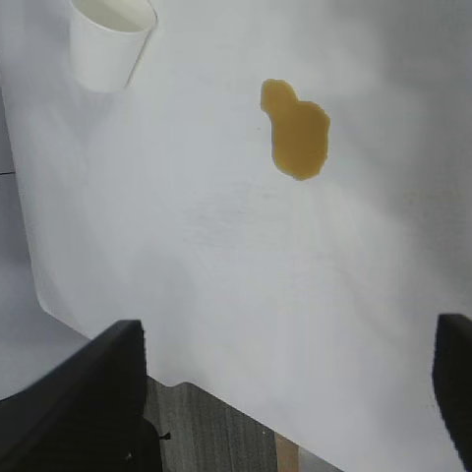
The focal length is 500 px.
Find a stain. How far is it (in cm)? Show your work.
Location: (300, 123)
Edges: (288, 84), (310, 177)
Apparent size = √((310 − 288)² + (177 − 84)²) = 96 px
Real size ≈ 6.8 cm
Distance = focal length × real size / apparent size = 500 × 6.8 / 96 = 35.4 cm
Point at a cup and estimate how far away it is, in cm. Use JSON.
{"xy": [110, 29], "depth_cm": 43.2}
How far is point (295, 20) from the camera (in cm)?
34.1
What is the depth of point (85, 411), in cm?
8.8
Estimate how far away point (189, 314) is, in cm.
48.3
